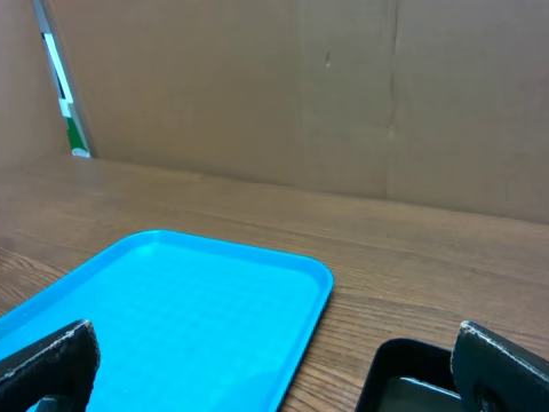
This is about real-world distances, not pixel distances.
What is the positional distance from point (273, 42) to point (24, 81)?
2.327 feet

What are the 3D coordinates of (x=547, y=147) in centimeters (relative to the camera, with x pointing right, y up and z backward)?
(36.5, 7.9, -49.2)

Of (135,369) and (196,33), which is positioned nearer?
(135,369)

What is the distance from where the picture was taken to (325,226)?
21.89 inches

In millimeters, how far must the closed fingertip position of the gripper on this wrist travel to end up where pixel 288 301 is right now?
310

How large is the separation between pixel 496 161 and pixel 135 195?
61.9 cm

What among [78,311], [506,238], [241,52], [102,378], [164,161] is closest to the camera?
[102,378]

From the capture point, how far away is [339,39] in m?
0.559

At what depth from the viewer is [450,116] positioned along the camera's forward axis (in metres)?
0.534

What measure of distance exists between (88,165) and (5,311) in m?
0.572

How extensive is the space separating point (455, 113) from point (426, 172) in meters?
0.099

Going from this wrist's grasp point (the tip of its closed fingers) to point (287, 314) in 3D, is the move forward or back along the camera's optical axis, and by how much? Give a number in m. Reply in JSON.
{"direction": "forward", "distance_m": 0.283}

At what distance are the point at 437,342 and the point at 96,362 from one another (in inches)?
12.68

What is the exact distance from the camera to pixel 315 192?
0.674m

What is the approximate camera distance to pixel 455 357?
0.094 metres

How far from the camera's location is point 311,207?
0.619 m

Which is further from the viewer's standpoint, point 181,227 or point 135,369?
point 181,227

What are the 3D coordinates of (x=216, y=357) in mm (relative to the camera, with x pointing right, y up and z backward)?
(-51, -135, -331)

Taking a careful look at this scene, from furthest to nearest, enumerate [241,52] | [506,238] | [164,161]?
[164,161], [241,52], [506,238]

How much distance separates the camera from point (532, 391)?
0.219 ft

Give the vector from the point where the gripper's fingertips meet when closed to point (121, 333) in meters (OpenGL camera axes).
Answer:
(-0.150, -0.091, -0.270)

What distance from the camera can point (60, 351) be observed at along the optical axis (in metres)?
0.079

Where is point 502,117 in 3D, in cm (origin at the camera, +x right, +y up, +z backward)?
(31.1, 12.1, -50.2)

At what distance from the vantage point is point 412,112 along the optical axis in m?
0.556

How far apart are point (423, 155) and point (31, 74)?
96.4 cm

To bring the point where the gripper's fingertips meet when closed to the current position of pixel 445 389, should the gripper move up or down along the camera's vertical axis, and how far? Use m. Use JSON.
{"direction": "down", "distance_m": 0.105}

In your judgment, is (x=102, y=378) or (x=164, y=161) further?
(x=164, y=161)
